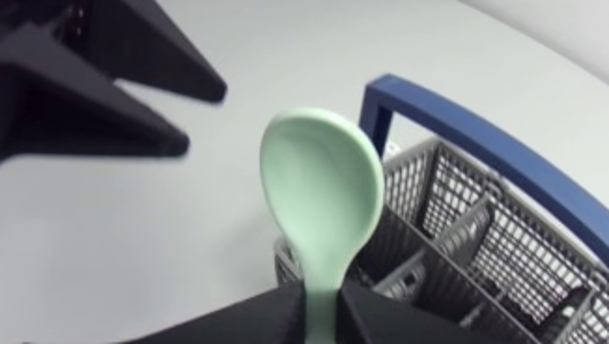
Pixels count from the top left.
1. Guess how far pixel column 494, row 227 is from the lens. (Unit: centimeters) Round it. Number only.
29
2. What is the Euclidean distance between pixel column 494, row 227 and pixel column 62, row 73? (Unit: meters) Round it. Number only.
0.29
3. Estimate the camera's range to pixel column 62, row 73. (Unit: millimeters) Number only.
122
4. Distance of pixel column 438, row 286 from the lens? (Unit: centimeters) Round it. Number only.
25
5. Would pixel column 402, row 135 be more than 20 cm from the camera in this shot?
yes
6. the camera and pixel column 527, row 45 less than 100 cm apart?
yes
